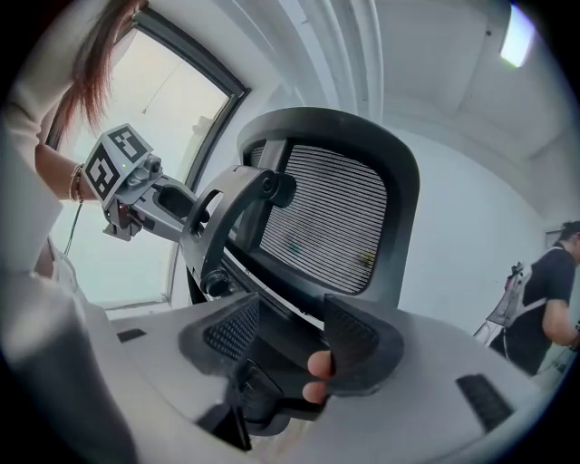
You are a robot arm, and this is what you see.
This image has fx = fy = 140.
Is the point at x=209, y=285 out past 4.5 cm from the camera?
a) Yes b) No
a)
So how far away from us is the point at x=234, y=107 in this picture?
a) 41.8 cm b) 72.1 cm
b)
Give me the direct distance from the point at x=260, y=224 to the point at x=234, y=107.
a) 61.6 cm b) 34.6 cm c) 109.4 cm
c)
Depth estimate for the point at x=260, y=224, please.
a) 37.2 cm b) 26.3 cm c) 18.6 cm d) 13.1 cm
d)
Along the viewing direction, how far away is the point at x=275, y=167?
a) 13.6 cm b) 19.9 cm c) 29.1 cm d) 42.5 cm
a)
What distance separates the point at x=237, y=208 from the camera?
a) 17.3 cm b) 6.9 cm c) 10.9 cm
c)
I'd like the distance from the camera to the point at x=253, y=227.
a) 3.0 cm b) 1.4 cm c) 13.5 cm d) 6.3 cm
c)
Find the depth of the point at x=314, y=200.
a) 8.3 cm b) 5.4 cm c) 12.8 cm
c)
